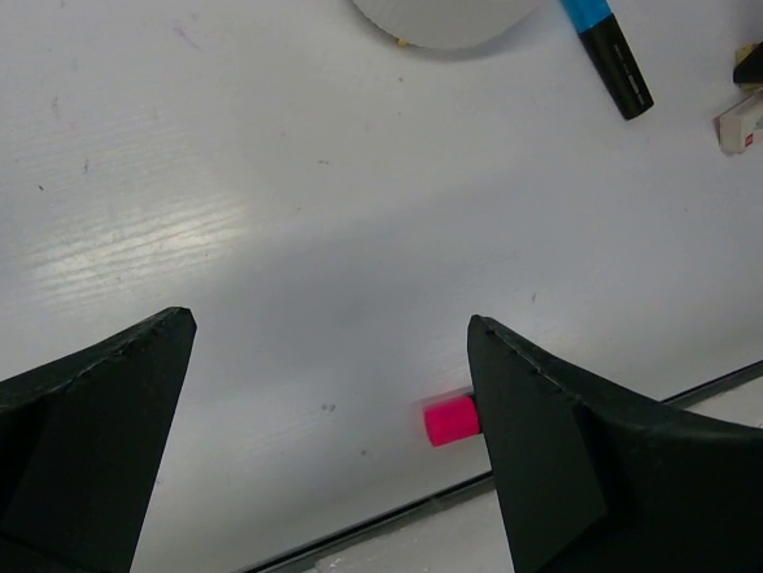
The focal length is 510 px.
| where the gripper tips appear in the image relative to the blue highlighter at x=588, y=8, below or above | below |
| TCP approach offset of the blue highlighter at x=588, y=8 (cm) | 28.1 |
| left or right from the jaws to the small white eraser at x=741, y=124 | right |
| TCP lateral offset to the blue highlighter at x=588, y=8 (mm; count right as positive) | 171 |
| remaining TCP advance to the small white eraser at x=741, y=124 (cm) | 24.0 |
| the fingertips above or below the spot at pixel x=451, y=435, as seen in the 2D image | above |
